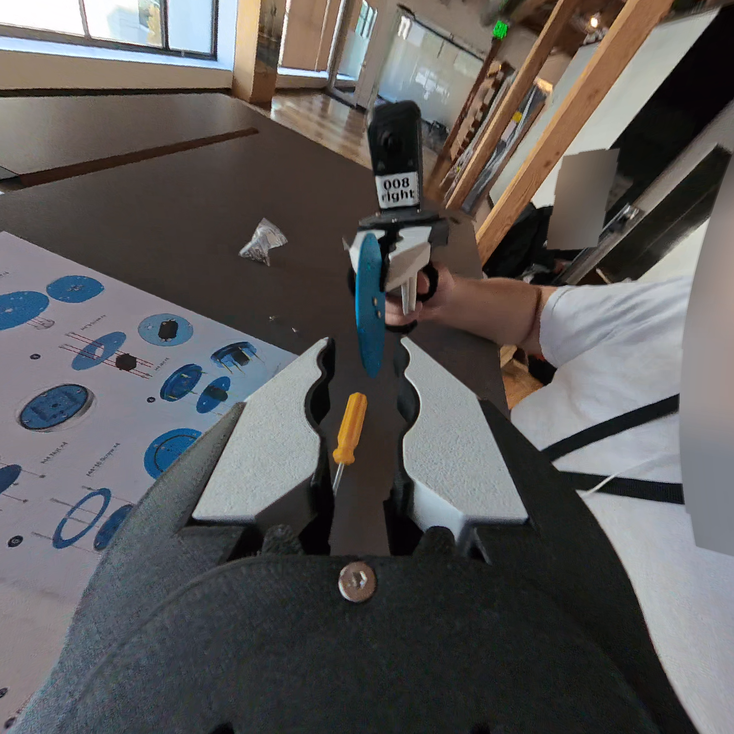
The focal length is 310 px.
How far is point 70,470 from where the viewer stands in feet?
0.588

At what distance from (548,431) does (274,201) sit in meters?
0.520

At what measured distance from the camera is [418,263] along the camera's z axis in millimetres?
217

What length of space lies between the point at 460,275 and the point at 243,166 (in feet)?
1.466

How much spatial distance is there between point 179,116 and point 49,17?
14.314 feet

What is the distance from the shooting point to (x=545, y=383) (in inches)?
104.48

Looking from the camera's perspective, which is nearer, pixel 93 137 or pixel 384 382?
pixel 384 382

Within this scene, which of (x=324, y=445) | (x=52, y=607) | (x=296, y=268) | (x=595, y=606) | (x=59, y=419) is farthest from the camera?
(x=296, y=268)

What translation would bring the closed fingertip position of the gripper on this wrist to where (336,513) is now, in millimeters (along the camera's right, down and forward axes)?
(-21, 120, 68)

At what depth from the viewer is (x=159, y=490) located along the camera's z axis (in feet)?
0.225

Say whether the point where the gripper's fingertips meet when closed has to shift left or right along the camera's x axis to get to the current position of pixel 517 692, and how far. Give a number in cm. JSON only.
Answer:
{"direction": "right", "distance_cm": 2.0}

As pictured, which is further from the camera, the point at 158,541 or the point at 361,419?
the point at 361,419

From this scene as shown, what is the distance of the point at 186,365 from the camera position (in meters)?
0.253

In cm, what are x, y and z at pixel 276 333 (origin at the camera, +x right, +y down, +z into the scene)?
(-9.3, -3.4, 31.5)

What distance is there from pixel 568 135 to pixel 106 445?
2994 mm

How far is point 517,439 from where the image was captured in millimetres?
81

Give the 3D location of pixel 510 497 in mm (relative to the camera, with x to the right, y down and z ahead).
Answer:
(31, 28, 67)

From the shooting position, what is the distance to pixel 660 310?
0.932 feet

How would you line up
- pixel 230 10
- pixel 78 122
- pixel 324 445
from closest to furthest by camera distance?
1. pixel 324 445
2. pixel 78 122
3. pixel 230 10

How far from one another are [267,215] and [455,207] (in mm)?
4958

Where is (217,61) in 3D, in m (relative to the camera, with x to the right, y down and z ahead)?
(-2.393, -4.881, 4.924)

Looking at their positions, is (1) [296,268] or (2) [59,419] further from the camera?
(1) [296,268]

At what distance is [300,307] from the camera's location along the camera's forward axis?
35.8cm

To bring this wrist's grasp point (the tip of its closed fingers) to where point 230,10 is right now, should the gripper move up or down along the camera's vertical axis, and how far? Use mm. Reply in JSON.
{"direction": "up", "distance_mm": 5274}

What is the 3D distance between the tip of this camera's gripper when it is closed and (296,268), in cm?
29.2

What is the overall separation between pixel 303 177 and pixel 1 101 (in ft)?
1.375

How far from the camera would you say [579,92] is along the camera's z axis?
1990 mm
